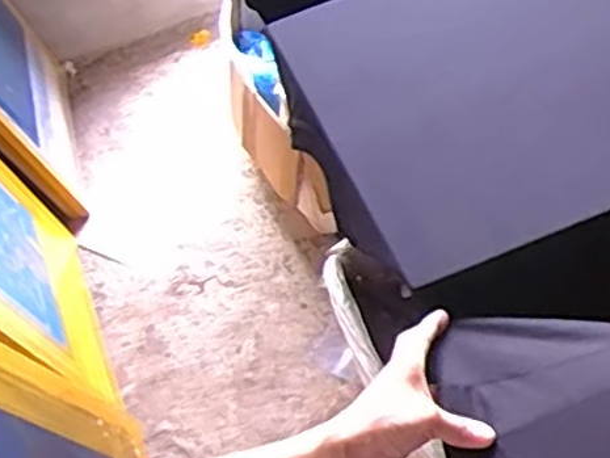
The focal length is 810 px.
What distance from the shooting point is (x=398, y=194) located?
2.769 ft

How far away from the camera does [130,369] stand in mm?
1920

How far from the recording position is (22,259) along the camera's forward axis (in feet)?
5.359

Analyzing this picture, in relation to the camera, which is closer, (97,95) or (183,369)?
(183,369)

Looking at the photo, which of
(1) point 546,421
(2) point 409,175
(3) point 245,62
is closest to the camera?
(1) point 546,421

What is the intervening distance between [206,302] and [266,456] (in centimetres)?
141.5

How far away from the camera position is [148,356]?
1.925 metres

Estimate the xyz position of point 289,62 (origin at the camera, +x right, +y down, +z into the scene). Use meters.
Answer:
(-0.018, -0.195, 0.933)

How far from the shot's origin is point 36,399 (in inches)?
51.38

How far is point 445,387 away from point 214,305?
4.424 ft

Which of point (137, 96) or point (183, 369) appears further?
point (137, 96)

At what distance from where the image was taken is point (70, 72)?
109.64 inches

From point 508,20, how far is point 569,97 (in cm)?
11.8

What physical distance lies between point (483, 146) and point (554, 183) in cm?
8.3

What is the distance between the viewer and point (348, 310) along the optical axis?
1.453 m

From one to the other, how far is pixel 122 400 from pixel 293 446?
1.330 meters

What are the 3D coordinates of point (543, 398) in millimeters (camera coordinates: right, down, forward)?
(191, 135, 658)

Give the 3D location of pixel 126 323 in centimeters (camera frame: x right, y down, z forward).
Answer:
(-44.3, 23.4, 200.3)

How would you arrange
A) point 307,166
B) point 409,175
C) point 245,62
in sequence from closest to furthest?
point 409,175
point 307,166
point 245,62

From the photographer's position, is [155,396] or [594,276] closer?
[594,276]

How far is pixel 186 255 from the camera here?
209.0 cm

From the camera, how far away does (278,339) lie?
1.862 meters

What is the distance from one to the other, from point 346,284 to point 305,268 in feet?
1.507
